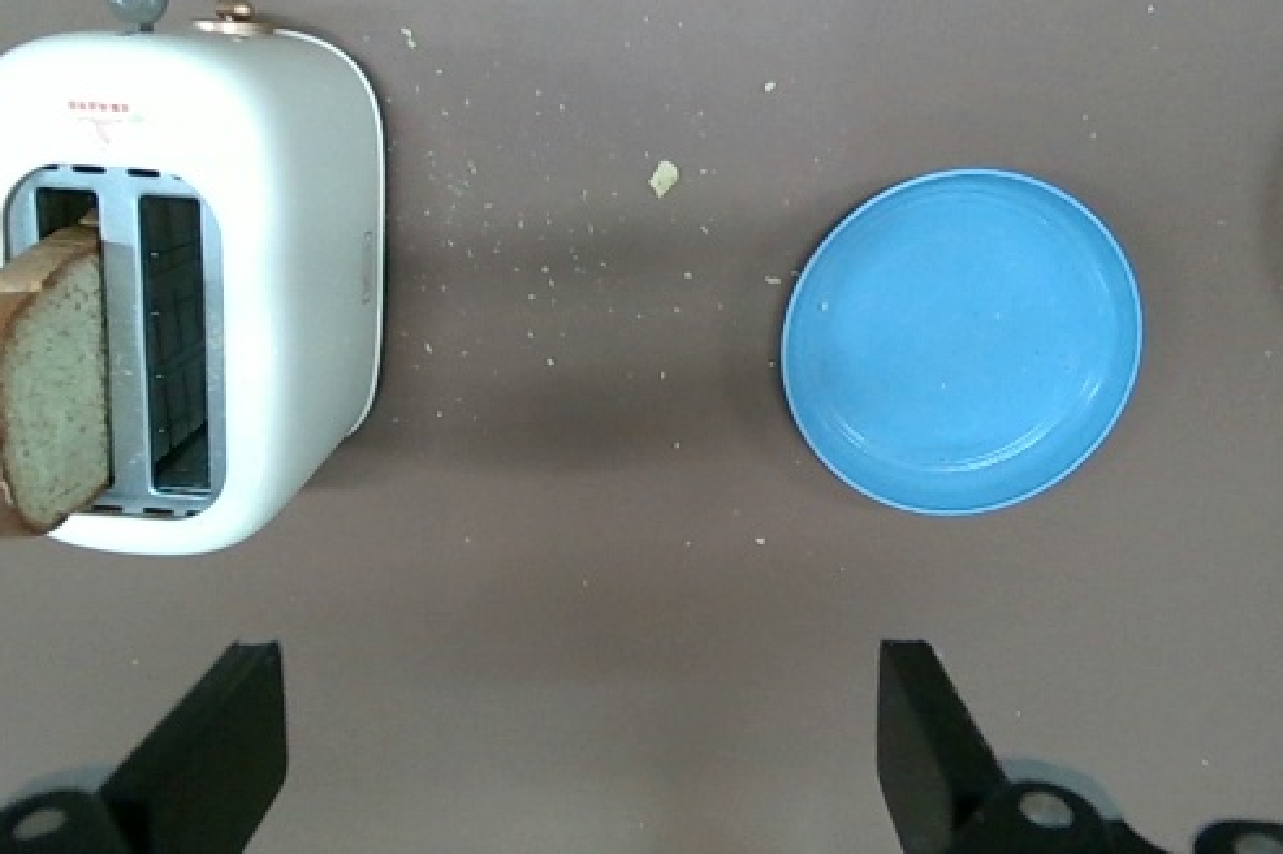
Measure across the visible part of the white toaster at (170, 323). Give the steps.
True span ~ 22.0 cm
Edge pixels: (166, 553), (177, 33)
Span in the image = sqrt((177 - 166)**2 + (553 - 33)**2) = 520 px
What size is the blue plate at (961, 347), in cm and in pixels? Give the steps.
True span ~ 19.8 cm
Edge pixels: (782, 342), (1141, 342)
Span in the image = 1141 - 782 = 359 px
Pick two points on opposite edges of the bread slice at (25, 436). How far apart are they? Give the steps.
True span ~ 10.5 cm
Edge pixels: (18, 256), (29, 534)
Span in the image = sqrt((29 - 18)**2 + (534 - 256)**2) = 278 px
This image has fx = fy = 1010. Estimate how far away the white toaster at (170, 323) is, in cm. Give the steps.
Depth = focal length * true span / span in the image = 1010 * 22.0 / 520 = 42.7 cm
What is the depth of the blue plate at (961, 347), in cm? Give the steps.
Depth = focal length * true span / span in the image = 1010 * 19.8 / 359 = 55.7 cm
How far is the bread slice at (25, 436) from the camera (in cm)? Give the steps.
Depth = focal length * true span / span in the image = 1010 * 10.5 / 278 = 38.1 cm
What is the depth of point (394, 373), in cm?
58.2
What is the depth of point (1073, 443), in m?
0.57
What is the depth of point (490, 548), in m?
0.61
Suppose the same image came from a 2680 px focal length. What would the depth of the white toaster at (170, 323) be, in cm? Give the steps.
Depth = focal length * true span / span in the image = 2680 * 22.0 / 520 = 113.4 cm
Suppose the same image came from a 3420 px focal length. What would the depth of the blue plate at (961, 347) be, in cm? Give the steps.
Depth = focal length * true span / span in the image = 3420 * 19.8 / 359 = 188.6 cm
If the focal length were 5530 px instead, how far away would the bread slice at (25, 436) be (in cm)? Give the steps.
Depth = focal length * true span / span in the image = 5530 * 10.5 / 278 = 208.9 cm
